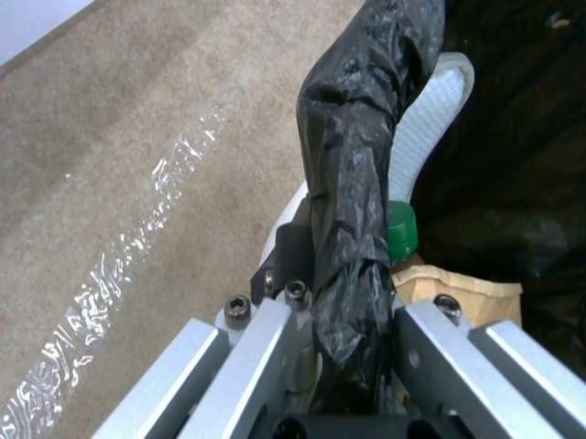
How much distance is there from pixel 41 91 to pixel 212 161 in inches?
9.30

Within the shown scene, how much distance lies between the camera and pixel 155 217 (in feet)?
1.34

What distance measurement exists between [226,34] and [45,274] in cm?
41.7

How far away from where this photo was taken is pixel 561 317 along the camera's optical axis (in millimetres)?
193

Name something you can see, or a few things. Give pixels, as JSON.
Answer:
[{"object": "green bottle cap", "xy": [401, 225]}]

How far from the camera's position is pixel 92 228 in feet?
1.24

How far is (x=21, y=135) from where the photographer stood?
380 millimetres

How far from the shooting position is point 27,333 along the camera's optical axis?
0.32m

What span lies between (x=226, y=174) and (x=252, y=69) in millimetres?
185

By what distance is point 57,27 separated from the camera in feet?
1.37

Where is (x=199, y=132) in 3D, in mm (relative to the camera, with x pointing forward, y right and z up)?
(476, -148, 104)

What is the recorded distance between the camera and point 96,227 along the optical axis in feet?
1.24

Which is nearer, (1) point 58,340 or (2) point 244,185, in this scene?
(1) point 58,340

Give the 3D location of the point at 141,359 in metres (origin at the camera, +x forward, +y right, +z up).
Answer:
(0.351, -0.179, -0.125)

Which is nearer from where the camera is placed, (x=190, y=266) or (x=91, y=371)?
(x=91, y=371)

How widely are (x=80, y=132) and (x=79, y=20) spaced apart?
154 mm

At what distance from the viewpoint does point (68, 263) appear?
355mm

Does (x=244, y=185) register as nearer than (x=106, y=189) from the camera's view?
No
